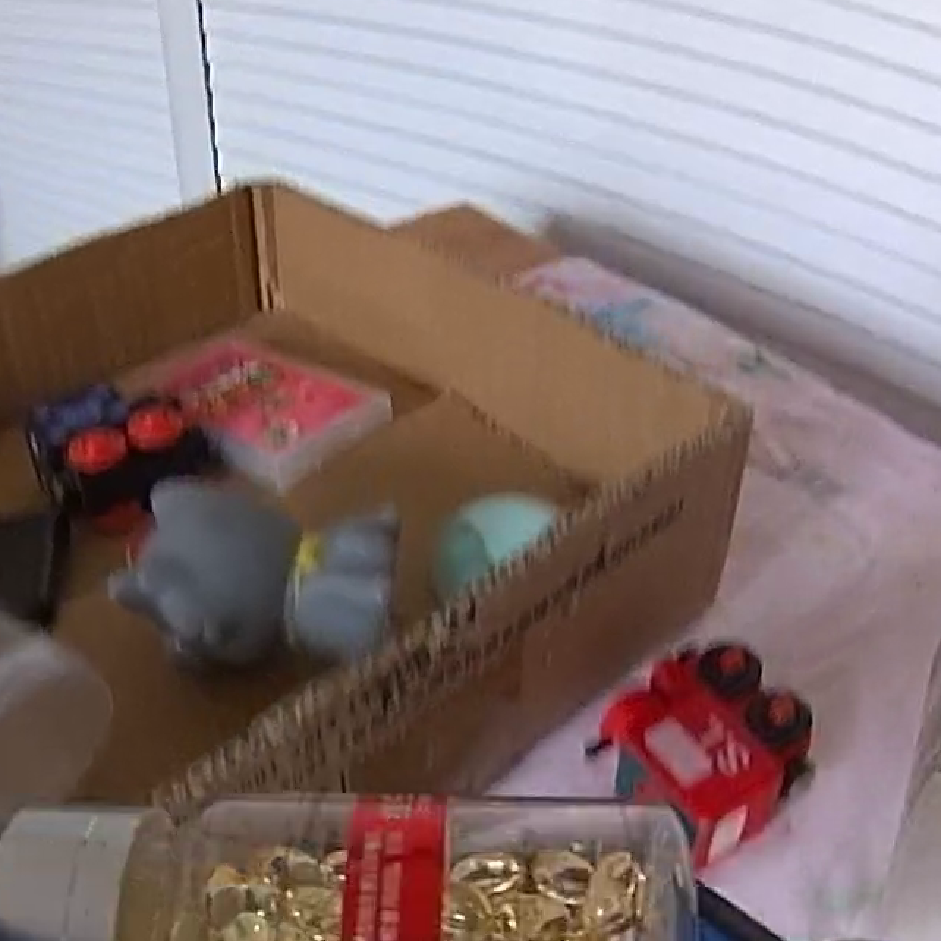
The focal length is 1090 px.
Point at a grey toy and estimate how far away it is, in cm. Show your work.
Location: (232, 579)
Edge pixels: (135, 564), (391, 601)
Size in pixels = √((391 − 135)² + (601 − 564)²) = 259 px
Actual size ≈ 6.7 cm
Distance = focal length × actual size ÷ size in pixels = 1090 × 6.7 ÷ 259 = 28.2 cm
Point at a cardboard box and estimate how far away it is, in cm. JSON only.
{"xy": [507, 395], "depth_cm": 36.6}
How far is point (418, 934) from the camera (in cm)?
12.3
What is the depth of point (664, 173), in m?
0.558
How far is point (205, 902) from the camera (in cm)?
13.0
